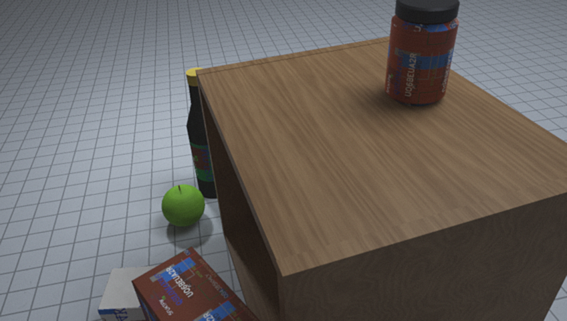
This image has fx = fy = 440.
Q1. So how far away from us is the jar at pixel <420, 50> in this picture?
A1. From the viewpoint of this photo, the jar at pixel <420, 50> is 16.4 in away.

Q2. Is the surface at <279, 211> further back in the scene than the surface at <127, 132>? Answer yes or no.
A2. No

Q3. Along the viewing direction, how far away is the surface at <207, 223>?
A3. The z-distance from the camera to the surface at <207, 223> is 29.2 in.

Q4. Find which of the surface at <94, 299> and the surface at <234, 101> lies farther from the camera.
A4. Between the surface at <94, 299> and the surface at <234, 101>, the greater distance from the camera belongs to the surface at <94, 299>.

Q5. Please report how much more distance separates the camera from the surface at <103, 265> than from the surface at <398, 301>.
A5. The surface at <103, 265> is more remote from the camera than the surface at <398, 301> by 12.9 in.

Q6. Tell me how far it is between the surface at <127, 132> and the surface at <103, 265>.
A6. distance from the surface at <127, 132> to the surface at <103, 265> is roughly 15.3 in

